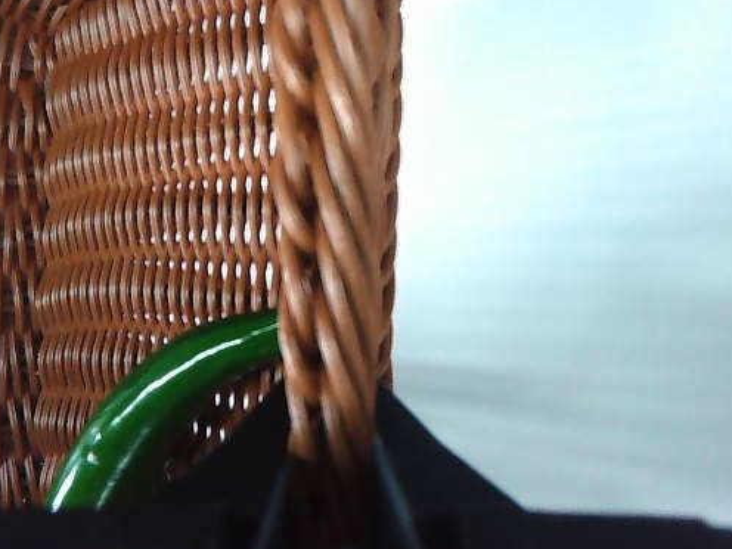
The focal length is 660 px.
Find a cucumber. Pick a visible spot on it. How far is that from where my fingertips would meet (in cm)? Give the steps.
Where the fingertips would meet: pixel (334, 413), depth ≈ 12.3 cm
Cucumber: pixel (148, 411), depth ≈ 16.0 cm
Ahead = object depth − fingertip depth = 16.0 − 12.3 = 3.7 cm
Right of the fingertips ≈ -4.4 cm
Down from the fingertips ≈ 0.8 cm
Total distance = √(ahead² + right² + down²) = √(3.7² + (-4.4)² + 0.8²) = 5.8 cm
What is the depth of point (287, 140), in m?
0.10
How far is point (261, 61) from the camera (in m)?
0.20
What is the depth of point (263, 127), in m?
0.20
